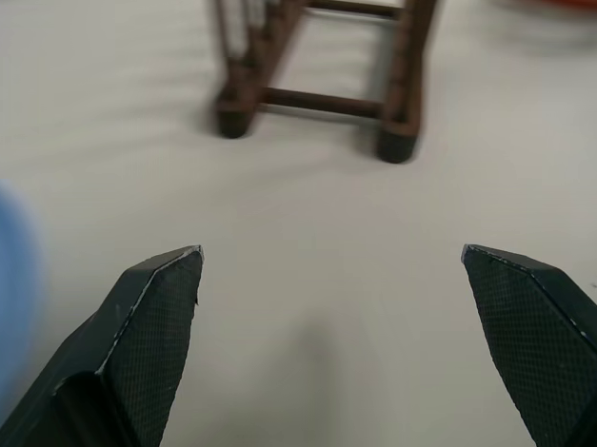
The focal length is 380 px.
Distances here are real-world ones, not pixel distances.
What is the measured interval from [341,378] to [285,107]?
7.15 inches

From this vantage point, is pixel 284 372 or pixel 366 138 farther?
pixel 366 138

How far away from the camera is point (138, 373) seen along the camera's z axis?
64 millimetres

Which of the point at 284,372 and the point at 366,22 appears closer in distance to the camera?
the point at 284,372

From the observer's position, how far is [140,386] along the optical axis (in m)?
0.064

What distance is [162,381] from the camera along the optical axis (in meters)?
0.073

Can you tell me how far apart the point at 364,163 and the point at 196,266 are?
0.466 feet

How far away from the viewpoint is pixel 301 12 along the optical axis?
1.041ft

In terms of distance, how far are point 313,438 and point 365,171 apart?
140 mm

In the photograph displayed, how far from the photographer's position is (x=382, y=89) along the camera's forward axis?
26.3 centimetres

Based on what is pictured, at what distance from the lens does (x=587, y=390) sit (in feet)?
0.198

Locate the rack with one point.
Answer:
(317, 68)

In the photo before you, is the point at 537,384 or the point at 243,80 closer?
the point at 537,384

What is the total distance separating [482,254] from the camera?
0.093 metres

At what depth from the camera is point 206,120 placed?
244 millimetres

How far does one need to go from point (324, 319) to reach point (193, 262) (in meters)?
0.070

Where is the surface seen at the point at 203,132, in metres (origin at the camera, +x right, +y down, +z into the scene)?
(-0.060, -0.057, 0.236)

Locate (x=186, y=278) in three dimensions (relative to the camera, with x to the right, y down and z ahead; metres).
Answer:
(-0.027, 0.013, 0.091)
